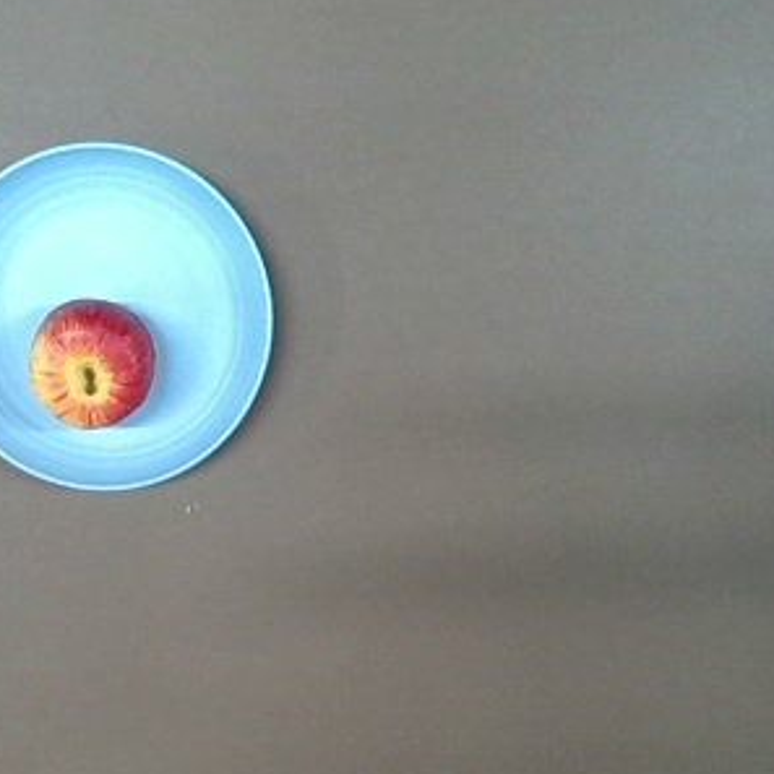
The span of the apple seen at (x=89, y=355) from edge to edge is 6.8 centimeters.
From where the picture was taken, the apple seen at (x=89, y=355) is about 54.7 centimeters away.
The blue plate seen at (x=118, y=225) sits 58.9 centimeters from the camera.
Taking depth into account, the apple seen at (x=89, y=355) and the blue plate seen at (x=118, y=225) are 9.3 centimeters apart.
